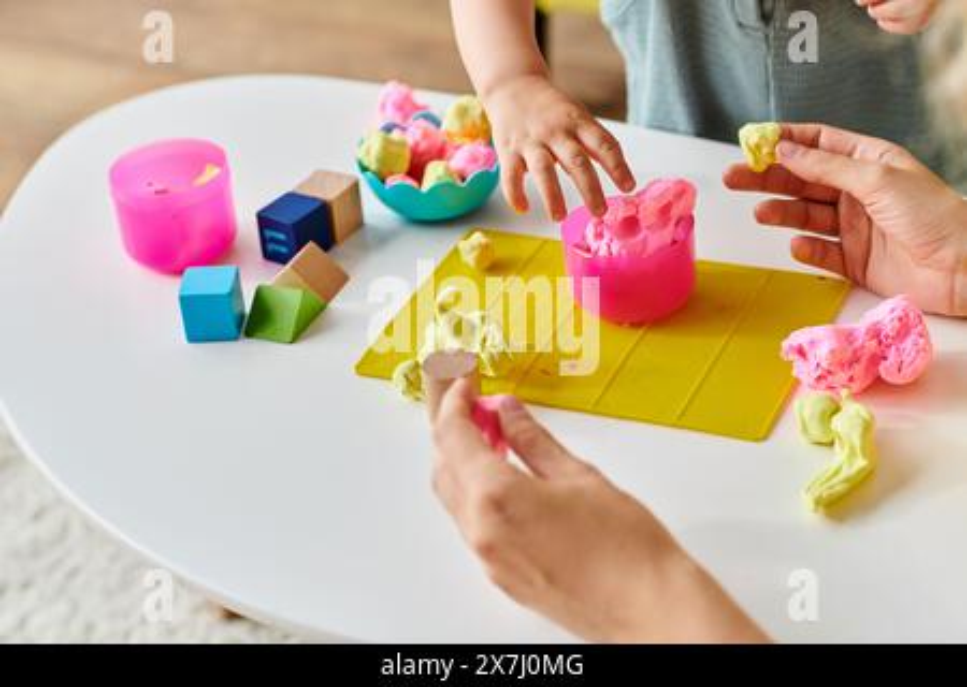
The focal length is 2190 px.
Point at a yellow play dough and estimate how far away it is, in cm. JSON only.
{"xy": [845, 456], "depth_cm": 132.9}
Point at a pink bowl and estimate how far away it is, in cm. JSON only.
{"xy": [630, 278], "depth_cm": 144.6}
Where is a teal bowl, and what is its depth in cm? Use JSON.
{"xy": [435, 196], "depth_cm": 156.7}
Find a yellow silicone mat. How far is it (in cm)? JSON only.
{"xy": [632, 359], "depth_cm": 143.3}
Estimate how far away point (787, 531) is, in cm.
130.5
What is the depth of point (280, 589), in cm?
128.4
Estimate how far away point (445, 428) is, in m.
1.276
